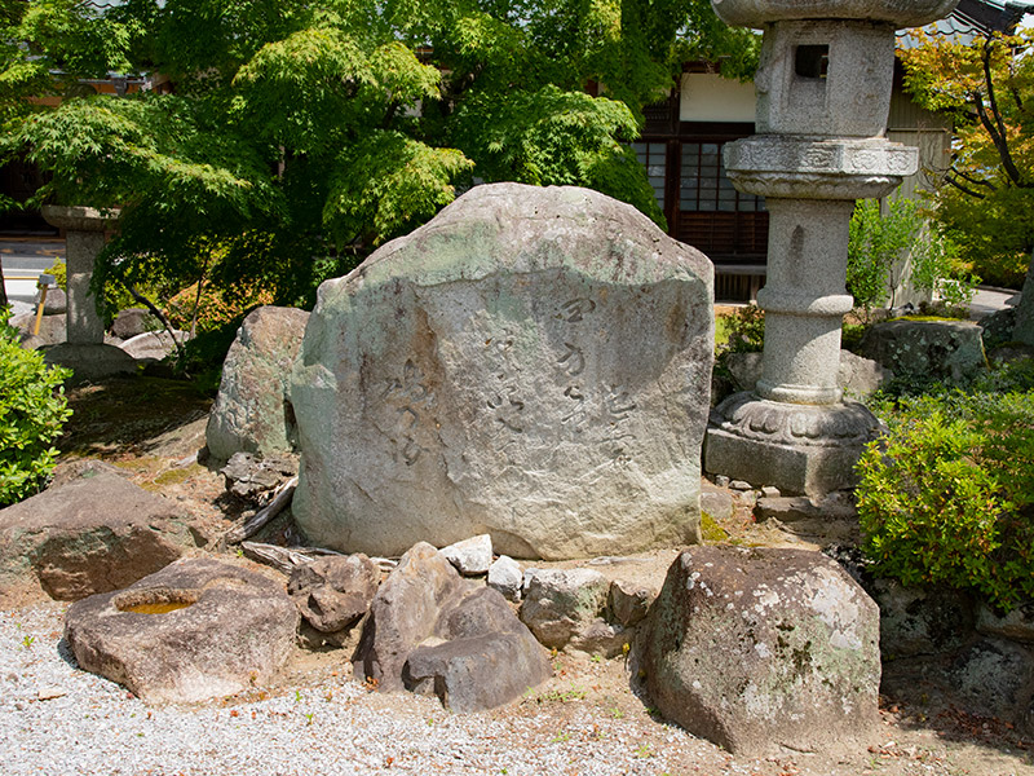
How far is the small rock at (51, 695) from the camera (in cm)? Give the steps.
Opposite edges: (36, 696), (66, 692)
True span ≈ 15.9 cm
Span in the image = √((66 - 36)² + (696 - 692)²) = 30 px
Focal length ≈ 990 px
Depth = focal length × true span / span in the image = 990 × 15.9 / 30 = 524.7 cm
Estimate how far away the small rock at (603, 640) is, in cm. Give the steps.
Opposite edges: (571, 637), (628, 646)
True span ≈ 34.0 cm
Span in the image = √((628 - 571)² + (646 - 637)²) = 58 px
Depth = focal length × true span / span in the image = 990 × 34.0 / 58 = 580.3 cm
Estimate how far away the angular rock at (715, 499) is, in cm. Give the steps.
Opposite edges: (716, 486), (717, 520)
True span ≈ 25.4 cm
Span in the image = √((717 - 716)² + (520 - 486)²) = 34 px
Depth = focal length × true span / span in the image = 990 × 25.4 / 34 = 739.6 cm
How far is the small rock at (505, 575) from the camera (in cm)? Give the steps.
Opposite edges: (507, 556), (507, 599)
True span ≈ 26.8 cm
Span in the image = 599 - 556 = 43 px
Depth = focal length × true span / span in the image = 990 × 26.8 / 43 = 617.0 cm
